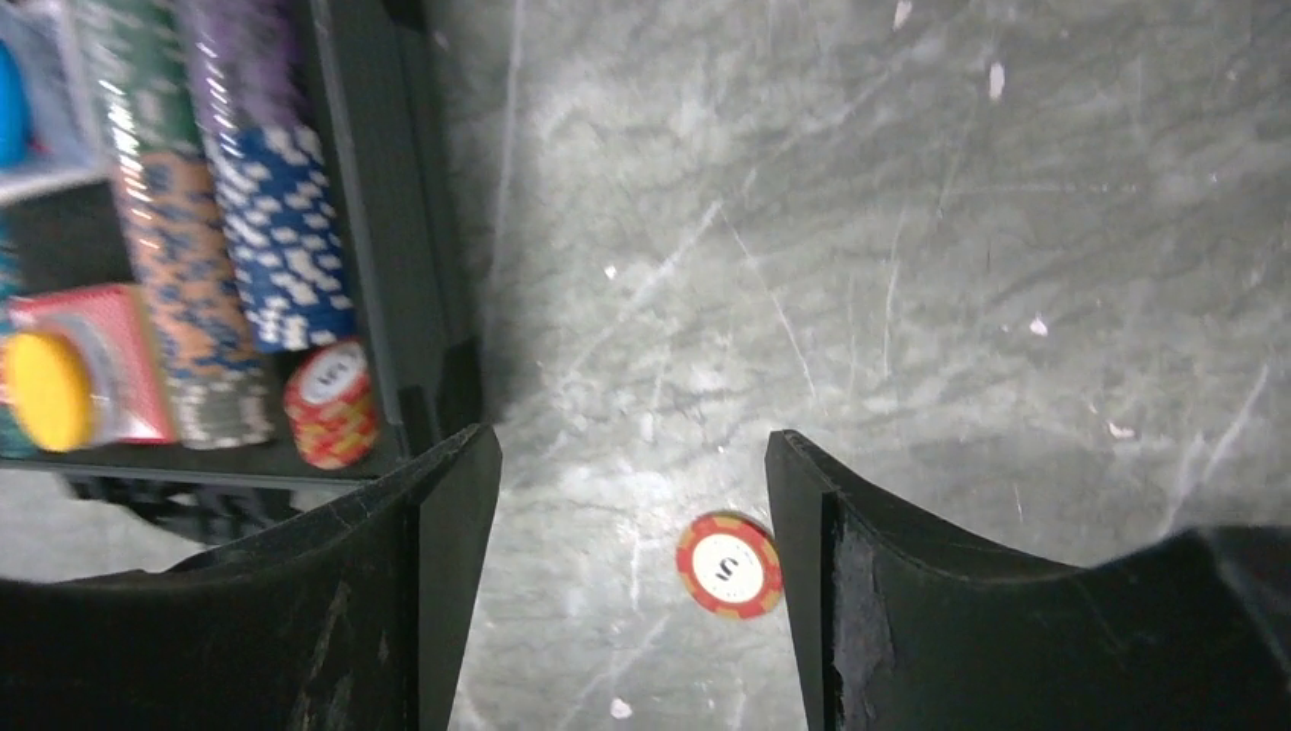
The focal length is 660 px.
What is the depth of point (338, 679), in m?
0.08
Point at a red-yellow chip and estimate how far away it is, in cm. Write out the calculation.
Position in the image: (728, 559)
Edges: (708, 513), (749, 616)
Size in pixels = √((749 − 708)² + (616 − 513)²) = 111 px
Real size ≈ 4.1 cm
Distance = focal length × real size ÷ size in pixels = 660 × 4.1 ÷ 111 = 24.4 cm
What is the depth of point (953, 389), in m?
0.20
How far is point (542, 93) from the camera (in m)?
0.23
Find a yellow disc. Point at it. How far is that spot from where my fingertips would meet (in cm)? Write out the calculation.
Where the fingertips would meet: at (632, 445), depth ≈ 14.9 cm
Yellow disc: at (46, 376), depth ≈ 26.0 cm
Forward = object depth − fingertip depth = 26.0 − 14.9 = 11.1 cm
Right of the fingertips ≈ -23.7 cm
Down from the fingertips ≈ -1.3 cm
Distance = √(forward² + right² + down²) = √(11.1² + (-23.7)² + (-1.3)²) = 26.2 cm
